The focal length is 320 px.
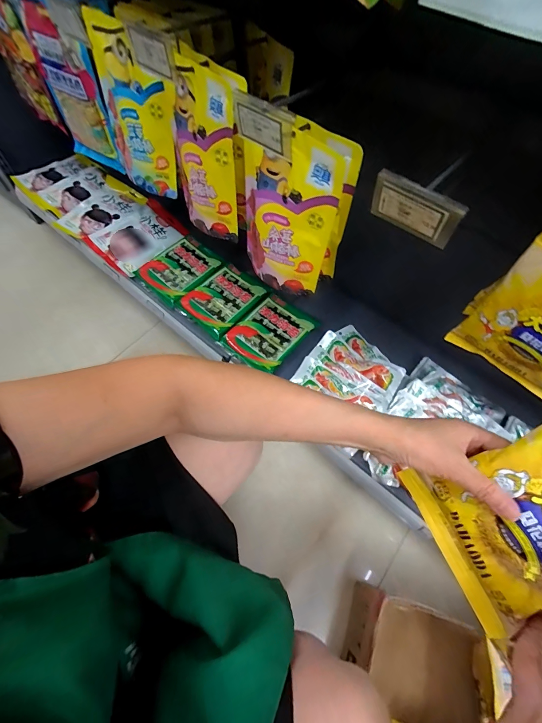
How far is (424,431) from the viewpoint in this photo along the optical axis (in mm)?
298

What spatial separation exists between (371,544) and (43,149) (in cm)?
122.0

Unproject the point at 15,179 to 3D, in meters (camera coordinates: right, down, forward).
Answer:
(-0.713, -0.508, 0.892)

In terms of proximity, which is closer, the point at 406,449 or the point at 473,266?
the point at 406,449

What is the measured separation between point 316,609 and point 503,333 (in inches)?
22.50

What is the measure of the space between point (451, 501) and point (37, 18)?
35.65 inches

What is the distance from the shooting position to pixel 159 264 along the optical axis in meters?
0.77

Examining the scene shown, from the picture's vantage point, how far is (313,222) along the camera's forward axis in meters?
0.45

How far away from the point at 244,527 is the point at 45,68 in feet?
3.12

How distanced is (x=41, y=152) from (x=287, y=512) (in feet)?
3.56

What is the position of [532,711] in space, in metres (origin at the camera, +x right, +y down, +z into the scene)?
(0.175, 0.235, 0.215)

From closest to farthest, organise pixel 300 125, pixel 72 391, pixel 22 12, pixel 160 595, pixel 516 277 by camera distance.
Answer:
pixel 72 391 < pixel 160 595 < pixel 516 277 < pixel 300 125 < pixel 22 12

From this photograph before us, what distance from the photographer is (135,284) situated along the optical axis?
0.78 meters

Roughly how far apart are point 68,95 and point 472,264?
0.83m

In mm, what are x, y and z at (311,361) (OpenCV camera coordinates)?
(85, 0, 677)

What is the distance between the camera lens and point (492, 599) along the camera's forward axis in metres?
0.28

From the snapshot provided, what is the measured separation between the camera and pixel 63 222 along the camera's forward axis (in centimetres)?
82.2

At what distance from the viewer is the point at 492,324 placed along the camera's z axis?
399 mm

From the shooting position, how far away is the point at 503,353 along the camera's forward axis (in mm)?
411

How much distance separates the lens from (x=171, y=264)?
30.62 inches

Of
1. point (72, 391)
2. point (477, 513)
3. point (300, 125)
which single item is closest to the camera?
point (72, 391)

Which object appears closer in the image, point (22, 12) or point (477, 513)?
point (477, 513)
